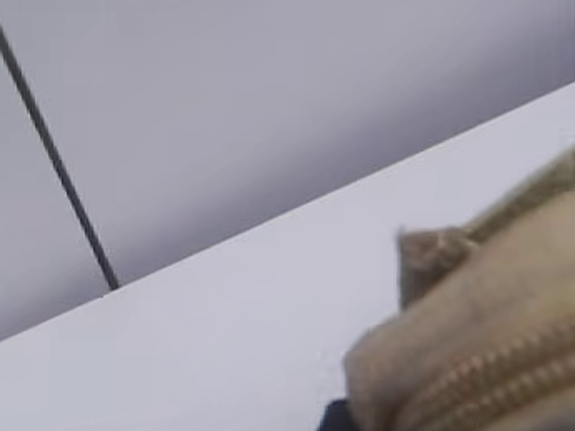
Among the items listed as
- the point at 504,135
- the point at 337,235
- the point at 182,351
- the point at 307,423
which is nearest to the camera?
the point at 307,423

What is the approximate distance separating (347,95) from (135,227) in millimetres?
151

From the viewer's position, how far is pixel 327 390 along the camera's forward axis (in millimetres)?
370

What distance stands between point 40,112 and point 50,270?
9.1 cm

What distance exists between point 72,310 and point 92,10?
0.158 m

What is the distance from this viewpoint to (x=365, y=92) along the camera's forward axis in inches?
20.39

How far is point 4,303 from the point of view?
46.3 cm

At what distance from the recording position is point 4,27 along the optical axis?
403mm

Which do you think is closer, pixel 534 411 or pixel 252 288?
pixel 534 411

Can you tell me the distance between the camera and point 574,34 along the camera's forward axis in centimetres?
57.9

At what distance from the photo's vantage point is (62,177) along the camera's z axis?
17.67 inches

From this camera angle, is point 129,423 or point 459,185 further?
point 459,185

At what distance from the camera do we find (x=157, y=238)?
1.613ft

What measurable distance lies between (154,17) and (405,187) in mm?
171

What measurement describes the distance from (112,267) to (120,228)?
0.024m

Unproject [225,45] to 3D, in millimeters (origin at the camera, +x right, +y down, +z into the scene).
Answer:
(-33, -93, 460)

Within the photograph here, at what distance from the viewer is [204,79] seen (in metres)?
0.463

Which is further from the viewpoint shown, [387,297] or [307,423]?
[387,297]

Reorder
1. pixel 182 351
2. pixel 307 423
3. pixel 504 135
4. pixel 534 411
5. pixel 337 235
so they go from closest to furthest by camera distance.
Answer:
pixel 534 411, pixel 307 423, pixel 182 351, pixel 337 235, pixel 504 135

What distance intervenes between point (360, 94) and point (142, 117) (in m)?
0.141

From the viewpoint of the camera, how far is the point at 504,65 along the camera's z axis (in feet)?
1.847

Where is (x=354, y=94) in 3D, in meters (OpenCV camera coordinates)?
(0.042, -0.076, 0.515)

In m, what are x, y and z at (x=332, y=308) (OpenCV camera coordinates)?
(0.023, 0.047, 0.413)
